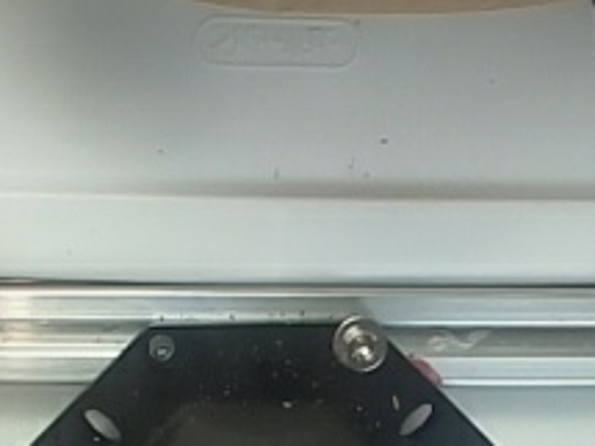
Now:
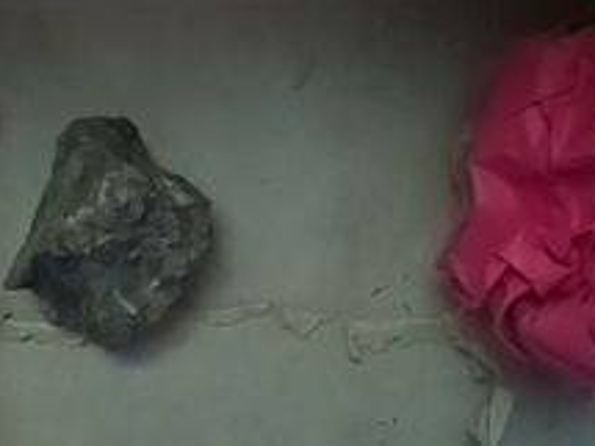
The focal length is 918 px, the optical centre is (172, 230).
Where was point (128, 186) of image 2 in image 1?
out of view
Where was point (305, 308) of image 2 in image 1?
out of view
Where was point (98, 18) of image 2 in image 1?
out of view
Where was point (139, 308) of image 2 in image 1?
out of view
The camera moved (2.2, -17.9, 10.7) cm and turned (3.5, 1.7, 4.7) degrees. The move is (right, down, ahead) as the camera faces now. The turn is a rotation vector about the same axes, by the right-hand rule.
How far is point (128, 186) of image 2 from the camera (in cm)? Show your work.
In image 1: out of view, so can't triangulate
Depth by eye ≈ 15.0 cm
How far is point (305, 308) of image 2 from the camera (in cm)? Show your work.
In image 1: out of view, so can't triangulate
Depth by eye ≈ 18.3 cm
